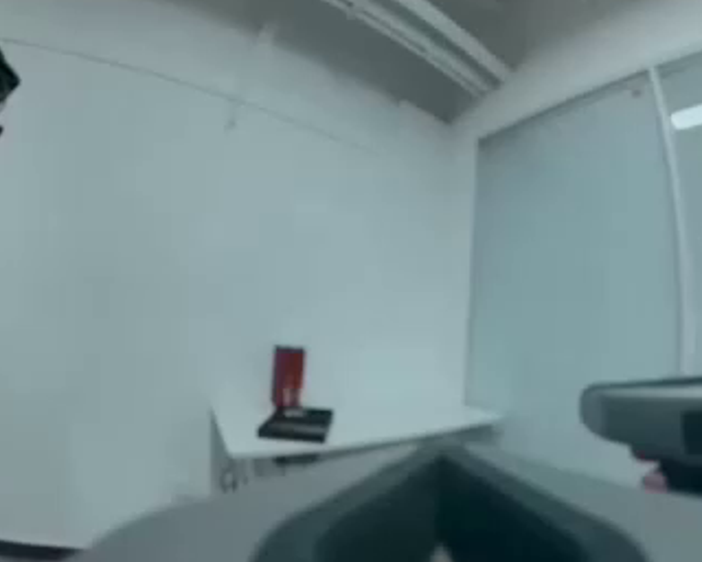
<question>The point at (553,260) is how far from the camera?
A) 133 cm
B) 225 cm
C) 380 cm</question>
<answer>A</answer>
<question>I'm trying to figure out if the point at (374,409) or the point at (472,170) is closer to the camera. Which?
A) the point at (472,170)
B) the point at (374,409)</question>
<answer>B</answer>
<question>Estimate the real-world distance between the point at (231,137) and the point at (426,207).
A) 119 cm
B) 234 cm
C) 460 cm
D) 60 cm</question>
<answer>A</answer>
